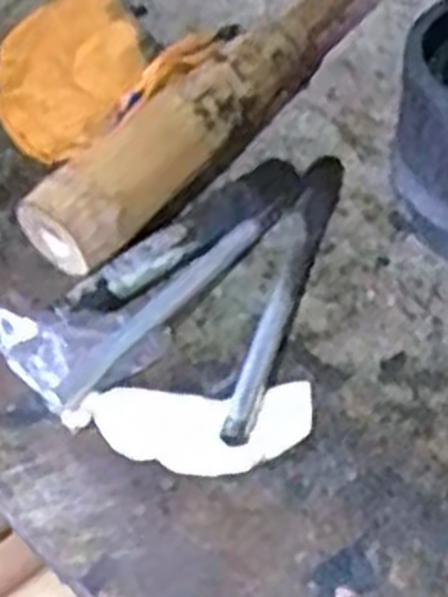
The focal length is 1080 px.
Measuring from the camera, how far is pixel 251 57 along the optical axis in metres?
0.62

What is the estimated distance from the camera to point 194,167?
595mm

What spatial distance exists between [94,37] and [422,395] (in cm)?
30.8

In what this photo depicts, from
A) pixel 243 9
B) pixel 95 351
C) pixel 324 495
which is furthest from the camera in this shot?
pixel 243 9

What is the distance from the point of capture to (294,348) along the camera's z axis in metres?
0.54

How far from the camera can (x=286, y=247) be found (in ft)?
1.89

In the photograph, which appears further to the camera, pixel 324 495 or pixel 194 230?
pixel 194 230

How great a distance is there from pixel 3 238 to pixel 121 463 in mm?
164

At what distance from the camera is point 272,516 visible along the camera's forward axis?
0.49 meters

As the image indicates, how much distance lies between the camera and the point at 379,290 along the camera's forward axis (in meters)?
0.56

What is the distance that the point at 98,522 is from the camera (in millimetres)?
492

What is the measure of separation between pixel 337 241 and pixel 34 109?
0.20m

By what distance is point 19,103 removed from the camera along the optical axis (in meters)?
0.66

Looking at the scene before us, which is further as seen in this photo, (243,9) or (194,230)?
(243,9)

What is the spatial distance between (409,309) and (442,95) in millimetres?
108

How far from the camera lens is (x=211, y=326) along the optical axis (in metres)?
0.55

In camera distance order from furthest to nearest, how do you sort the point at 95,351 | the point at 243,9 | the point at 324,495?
the point at 243,9
the point at 95,351
the point at 324,495

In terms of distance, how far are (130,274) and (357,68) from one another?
0.20 meters

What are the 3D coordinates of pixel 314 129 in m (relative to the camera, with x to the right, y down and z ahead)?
(0.053, -0.098, 0.637)

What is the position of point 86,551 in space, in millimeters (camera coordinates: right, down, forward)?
(-63, 115, 485)

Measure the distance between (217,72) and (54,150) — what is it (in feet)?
0.35

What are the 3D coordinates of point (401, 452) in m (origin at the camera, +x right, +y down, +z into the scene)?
(0.084, 0.073, 0.500)

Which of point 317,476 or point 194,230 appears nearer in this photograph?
point 317,476
